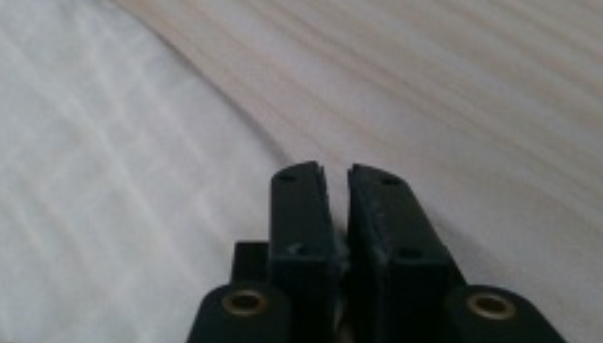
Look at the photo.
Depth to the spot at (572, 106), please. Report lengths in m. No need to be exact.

Approx. 0.13 m.

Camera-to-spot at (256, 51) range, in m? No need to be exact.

Approx. 0.14 m.

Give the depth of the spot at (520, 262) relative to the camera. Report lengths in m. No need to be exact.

Approx. 0.11 m.

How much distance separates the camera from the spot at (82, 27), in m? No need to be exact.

Approx. 0.15 m.

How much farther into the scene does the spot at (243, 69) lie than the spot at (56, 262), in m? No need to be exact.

Approx. 0.02 m.

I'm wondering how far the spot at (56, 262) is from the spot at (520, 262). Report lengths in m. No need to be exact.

Approx. 0.09 m.

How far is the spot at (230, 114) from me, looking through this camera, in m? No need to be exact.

Approx. 0.13 m.

